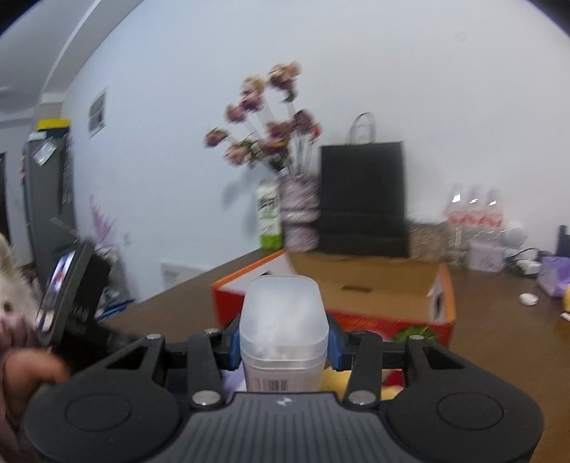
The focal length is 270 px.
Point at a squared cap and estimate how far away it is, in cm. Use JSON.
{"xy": [284, 321], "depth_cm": 10.7}
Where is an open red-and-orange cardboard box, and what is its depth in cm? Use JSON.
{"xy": [356, 285], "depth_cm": 54.6}
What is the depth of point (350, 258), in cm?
54.2
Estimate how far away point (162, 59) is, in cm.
108.6
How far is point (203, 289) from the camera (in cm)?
58.7
